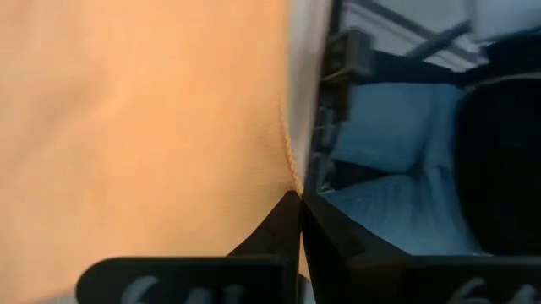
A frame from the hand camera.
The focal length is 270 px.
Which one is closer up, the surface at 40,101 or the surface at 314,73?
The surface at 40,101

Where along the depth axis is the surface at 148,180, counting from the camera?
8.9 in

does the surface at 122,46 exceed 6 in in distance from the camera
Yep

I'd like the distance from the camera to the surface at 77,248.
8.0 in

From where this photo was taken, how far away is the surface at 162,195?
9.0 in

